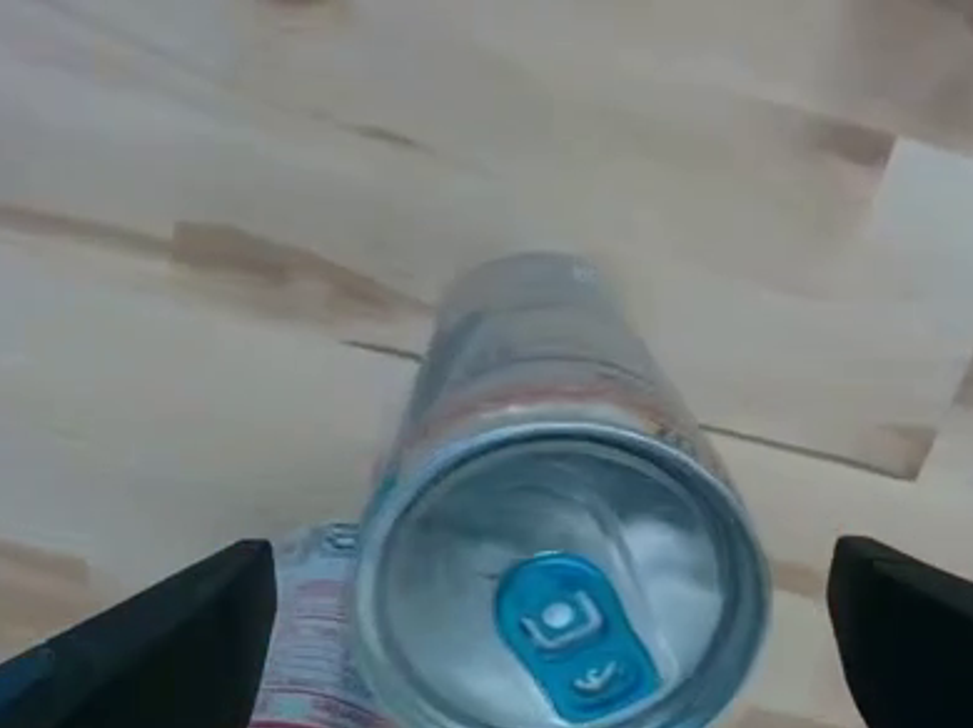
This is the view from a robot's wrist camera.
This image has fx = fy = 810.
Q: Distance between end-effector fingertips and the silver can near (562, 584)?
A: About 11 millimetres
